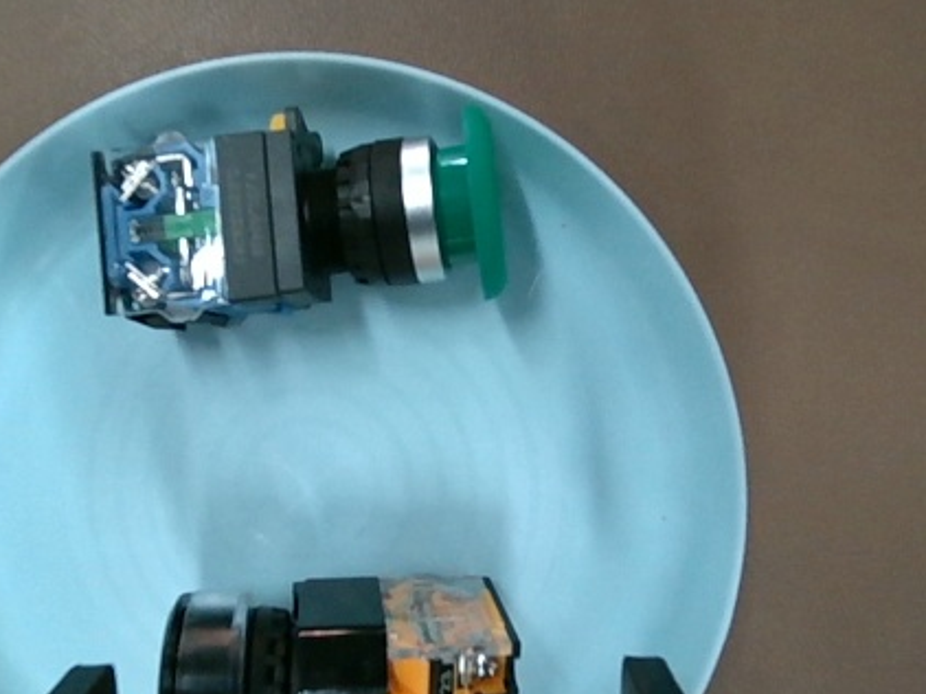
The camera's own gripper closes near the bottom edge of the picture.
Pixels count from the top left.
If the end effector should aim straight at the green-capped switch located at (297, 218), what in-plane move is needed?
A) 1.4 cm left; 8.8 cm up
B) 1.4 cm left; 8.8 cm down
A)
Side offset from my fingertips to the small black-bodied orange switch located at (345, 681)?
0.5 cm left
